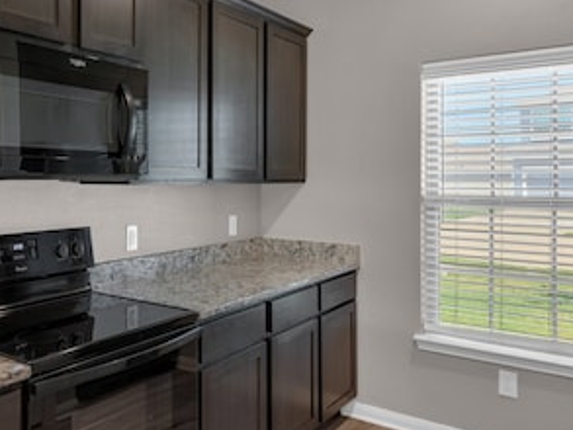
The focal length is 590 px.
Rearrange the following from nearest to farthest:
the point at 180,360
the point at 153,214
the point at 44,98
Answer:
the point at 44,98 → the point at 180,360 → the point at 153,214

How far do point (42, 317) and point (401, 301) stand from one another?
2170 millimetres

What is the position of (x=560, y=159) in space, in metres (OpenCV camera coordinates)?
(1.28, -0.29, 3.22)

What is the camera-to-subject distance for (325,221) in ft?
12.3

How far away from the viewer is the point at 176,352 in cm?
210

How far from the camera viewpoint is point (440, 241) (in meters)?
3.52

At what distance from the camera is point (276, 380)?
2.86m

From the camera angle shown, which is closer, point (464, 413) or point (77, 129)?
point (77, 129)

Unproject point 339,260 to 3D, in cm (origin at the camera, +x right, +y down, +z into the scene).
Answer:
(28, 26, 368)

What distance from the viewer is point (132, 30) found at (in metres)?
2.22

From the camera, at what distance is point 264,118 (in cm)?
333

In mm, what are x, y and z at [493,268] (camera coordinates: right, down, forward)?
(1025, 264, 3412)

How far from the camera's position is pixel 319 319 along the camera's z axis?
3.26 meters

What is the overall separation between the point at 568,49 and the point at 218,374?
2.26m

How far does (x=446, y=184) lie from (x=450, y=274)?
49cm

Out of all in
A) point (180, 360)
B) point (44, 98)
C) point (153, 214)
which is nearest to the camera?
point (44, 98)

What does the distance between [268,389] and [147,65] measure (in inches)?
61.6

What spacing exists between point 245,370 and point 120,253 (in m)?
0.79

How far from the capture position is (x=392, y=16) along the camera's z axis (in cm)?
349

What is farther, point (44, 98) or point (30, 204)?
point (30, 204)

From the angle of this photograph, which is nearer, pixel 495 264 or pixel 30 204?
pixel 30 204

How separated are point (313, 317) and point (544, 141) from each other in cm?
143

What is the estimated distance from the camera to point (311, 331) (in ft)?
10.4
